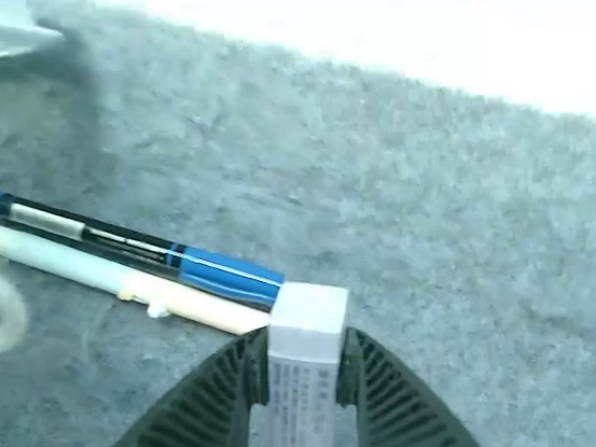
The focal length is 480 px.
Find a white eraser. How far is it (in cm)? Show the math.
Position in the image: (303, 391)
Edges: (270, 393), (335, 399)
Span in the image = √((335 − 270)² + (399 − 393)²) = 65 px
True span ≈ 1.6 cm
Depth = focal length × true span / span in the image = 480 × 1.6 / 65 = 11.8 cm
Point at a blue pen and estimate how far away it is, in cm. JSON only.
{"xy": [137, 251], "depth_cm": 19.0}
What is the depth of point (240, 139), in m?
0.19
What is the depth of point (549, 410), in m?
0.20
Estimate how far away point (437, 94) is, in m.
0.19
